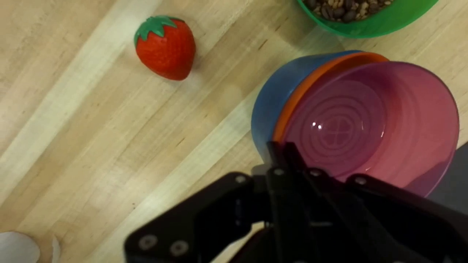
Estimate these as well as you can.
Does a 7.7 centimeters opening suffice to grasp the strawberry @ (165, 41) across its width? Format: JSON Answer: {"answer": true}
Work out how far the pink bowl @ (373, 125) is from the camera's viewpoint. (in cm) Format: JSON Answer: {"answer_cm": 21.4}
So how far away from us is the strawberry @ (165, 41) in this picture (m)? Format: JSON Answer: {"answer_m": 0.189}
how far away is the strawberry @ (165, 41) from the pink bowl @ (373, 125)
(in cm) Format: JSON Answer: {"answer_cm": 17.2}
